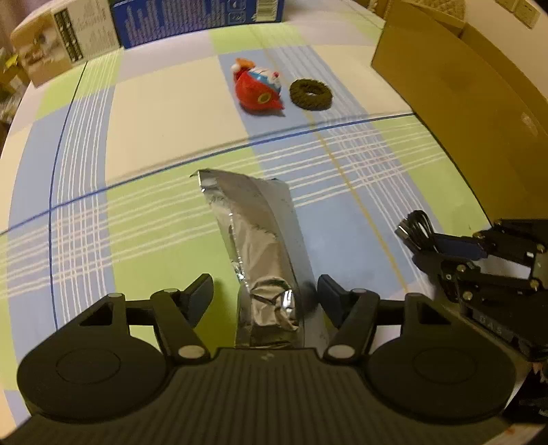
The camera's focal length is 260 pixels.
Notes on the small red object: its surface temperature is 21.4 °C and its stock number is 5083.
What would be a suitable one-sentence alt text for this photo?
A shiny, crinkled silvery item lies on a cloth in front of a black gripper, with a small red object and a brown ring-like object behind it.
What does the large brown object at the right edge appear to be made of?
Cardboard or thick paper
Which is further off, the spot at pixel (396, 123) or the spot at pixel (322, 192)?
The spot at pixel (396, 123), by depth.
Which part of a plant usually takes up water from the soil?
The roots usually take up water from the soil.
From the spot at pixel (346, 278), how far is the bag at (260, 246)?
The distance is about 10.3 cm.
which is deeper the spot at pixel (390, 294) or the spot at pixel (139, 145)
the spot at pixel (139, 145)
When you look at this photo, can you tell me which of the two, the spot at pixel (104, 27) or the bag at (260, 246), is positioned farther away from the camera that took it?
Probably the spot at pixel (104, 27).
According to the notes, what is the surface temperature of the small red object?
21.4 °C
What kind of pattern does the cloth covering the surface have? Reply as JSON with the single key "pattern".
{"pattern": "stripes"}
